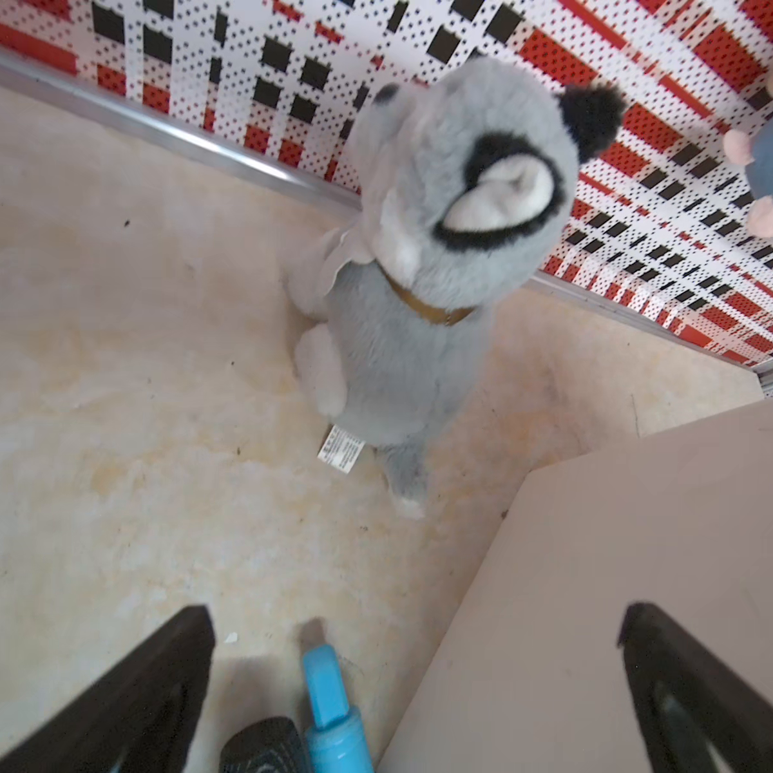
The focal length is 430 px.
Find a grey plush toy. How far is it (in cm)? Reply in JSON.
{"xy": [467, 151], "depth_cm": 17.7}
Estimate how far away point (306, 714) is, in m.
0.257
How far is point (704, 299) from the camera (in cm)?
63.6
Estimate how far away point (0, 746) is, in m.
0.196
